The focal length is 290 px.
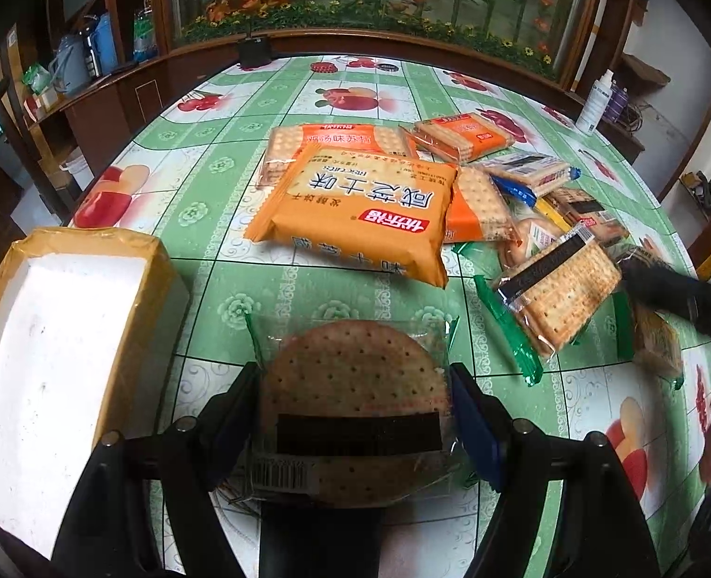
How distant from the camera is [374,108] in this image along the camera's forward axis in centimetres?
27.0

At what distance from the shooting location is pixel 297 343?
0.344ft

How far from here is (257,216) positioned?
0.434 feet

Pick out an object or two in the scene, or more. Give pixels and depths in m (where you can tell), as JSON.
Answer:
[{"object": "round cracker pack", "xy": [357, 396], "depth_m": 0.094}, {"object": "counter", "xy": [207, 138], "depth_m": 0.222}, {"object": "large orange bag", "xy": [357, 213], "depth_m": 0.121}, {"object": "box", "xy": [71, 349]}]

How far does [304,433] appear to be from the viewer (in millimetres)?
85

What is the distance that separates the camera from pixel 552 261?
124 mm

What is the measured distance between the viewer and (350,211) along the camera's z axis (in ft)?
0.40

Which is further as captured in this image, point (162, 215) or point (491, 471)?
point (162, 215)

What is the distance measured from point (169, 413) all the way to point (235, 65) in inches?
21.65

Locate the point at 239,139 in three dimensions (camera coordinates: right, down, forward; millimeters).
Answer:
(-104, -134, 219)

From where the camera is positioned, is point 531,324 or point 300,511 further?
point 531,324

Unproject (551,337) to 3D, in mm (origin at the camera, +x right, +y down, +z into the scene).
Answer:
(87, 21, 106)

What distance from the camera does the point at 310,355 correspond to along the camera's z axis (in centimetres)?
10.2

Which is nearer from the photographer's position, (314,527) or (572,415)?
(314,527)

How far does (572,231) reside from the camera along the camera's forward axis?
0.14 meters

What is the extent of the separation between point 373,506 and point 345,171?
0.14 m

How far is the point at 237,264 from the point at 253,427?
0.09 m

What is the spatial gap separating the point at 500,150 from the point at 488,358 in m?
0.23
